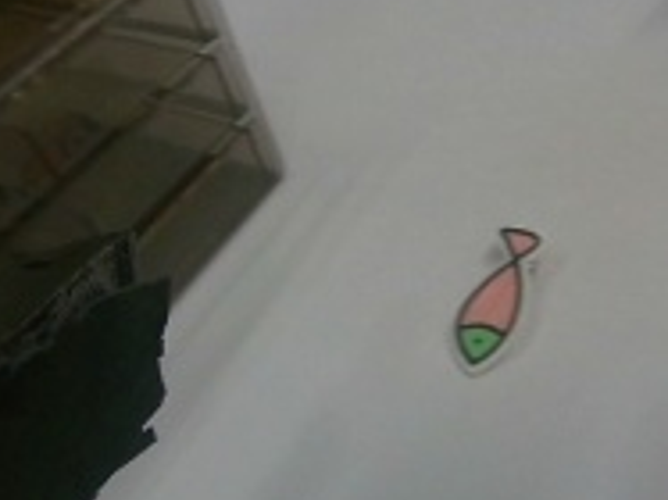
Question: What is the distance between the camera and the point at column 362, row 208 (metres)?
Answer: Roughly 0.312 m.

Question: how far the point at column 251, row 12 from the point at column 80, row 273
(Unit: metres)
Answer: Roughly 0.373 m.

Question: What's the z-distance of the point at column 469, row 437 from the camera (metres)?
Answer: Roughly 0.235 m.

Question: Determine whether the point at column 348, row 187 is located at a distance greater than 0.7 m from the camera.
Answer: No.

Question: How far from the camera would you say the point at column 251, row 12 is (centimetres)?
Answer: Roughly 43.2 cm.

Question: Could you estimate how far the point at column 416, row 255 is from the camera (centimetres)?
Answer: Roughly 28.9 cm.

